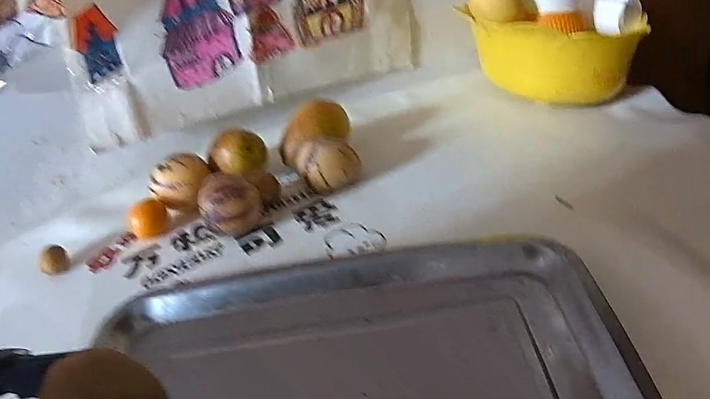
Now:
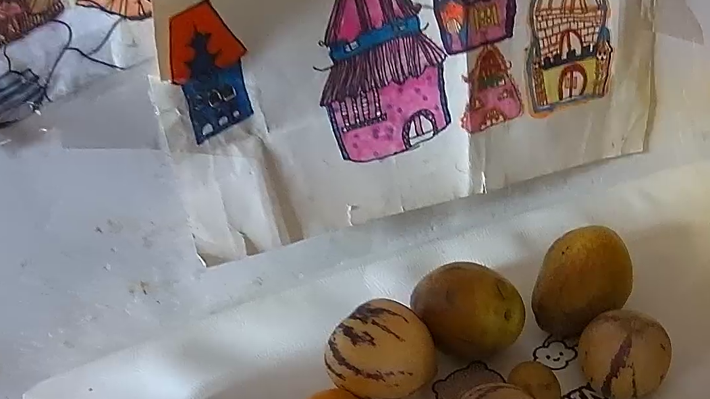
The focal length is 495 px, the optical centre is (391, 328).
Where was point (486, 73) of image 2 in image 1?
[263, 24]
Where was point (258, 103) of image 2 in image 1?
[125, 58]
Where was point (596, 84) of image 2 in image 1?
[352, 21]
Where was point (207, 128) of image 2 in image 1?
[96, 76]
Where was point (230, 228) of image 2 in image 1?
[109, 132]
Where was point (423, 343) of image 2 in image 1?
[201, 170]
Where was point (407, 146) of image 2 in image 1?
[215, 75]
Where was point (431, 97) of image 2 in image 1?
[228, 44]
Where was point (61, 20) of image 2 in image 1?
[16, 20]
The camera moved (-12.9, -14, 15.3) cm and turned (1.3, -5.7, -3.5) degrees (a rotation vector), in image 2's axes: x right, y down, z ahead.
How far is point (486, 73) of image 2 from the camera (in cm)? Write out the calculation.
Same point in image 1: (263, 24)
Lens distortion: too large to triangulate
Depth by eye ≈ 28.3 cm
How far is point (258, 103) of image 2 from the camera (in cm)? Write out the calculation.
Same point in image 1: (125, 58)
Lens distortion: too large to triangulate
Depth by eye ≈ 25.4 cm
